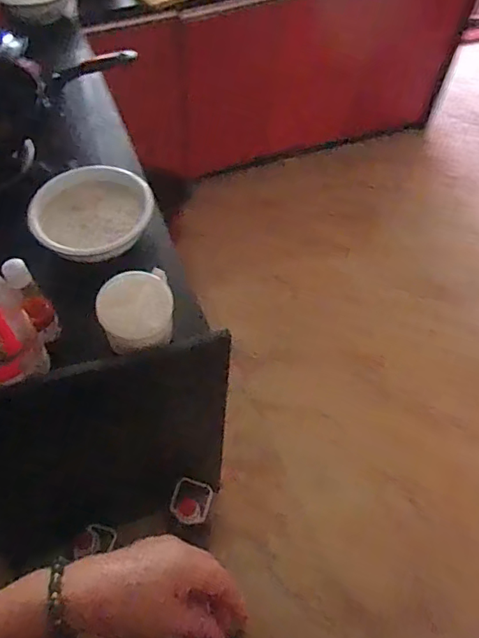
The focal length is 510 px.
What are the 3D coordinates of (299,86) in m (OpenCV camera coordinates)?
(0.238, -0.948, 2.083)

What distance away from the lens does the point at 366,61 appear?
2079 millimetres

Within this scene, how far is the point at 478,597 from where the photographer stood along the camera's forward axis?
145.2 cm

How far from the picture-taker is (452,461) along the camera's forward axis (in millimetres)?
1680

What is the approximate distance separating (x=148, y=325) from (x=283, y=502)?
0.965 m

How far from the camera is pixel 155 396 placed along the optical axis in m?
1.195

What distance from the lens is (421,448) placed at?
1.738 m

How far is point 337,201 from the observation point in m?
2.164

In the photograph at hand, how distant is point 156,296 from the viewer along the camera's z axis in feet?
2.574

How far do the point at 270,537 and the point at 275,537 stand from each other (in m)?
0.016

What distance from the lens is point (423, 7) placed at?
6.485 ft

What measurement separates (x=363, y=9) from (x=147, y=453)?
5.925ft

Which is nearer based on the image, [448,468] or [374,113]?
[448,468]

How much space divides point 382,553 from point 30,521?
95.7 cm

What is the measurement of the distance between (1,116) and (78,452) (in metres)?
0.740

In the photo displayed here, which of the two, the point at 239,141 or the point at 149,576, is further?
the point at 239,141

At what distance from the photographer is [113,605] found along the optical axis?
0.363 m

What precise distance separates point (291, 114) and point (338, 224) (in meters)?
0.501

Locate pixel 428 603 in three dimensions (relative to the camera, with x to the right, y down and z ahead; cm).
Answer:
(49.3, 75.5, 142.7)

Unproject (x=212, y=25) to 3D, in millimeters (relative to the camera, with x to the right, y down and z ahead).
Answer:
(-96, -1014, 1724)

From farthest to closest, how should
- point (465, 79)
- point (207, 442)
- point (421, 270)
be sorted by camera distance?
point (465, 79)
point (421, 270)
point (207, 442)

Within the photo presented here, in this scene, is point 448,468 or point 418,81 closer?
point 448,468

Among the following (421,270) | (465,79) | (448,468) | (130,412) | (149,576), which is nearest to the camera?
(149,576)
